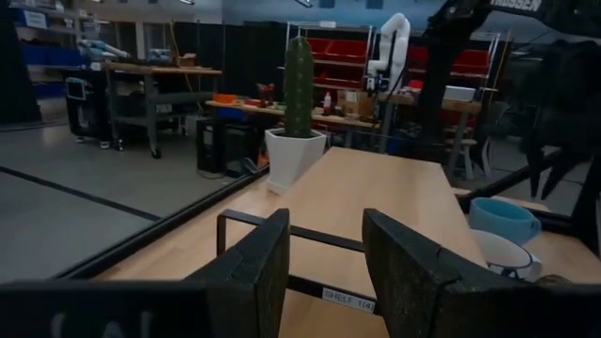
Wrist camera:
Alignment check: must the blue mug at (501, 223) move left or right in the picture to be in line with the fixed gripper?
Left
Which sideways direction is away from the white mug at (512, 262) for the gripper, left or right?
Left
